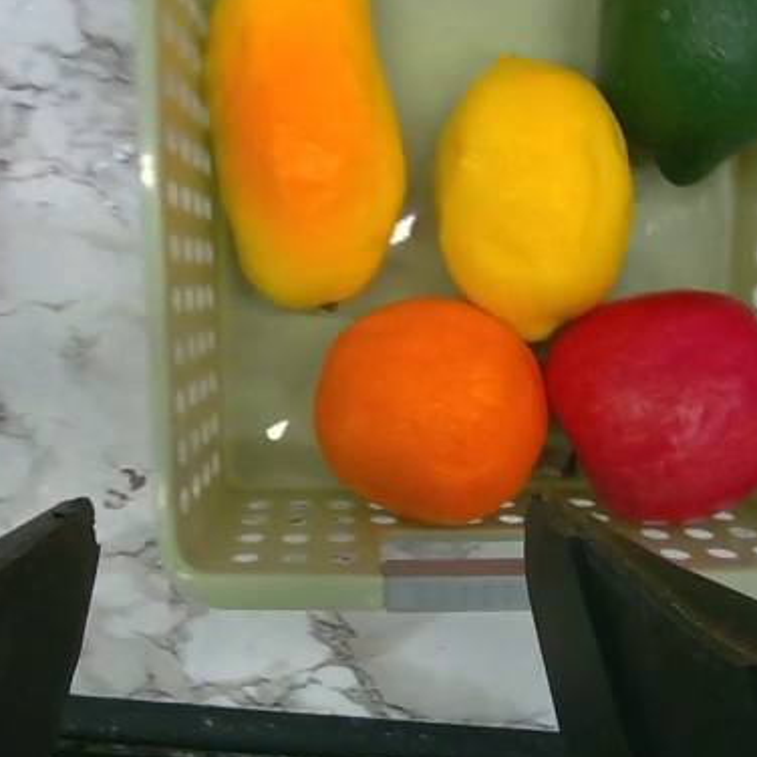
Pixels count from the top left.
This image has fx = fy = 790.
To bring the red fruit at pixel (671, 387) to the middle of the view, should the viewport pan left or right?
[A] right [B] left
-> A
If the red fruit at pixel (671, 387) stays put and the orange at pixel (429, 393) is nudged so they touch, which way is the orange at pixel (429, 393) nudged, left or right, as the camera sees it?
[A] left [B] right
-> B
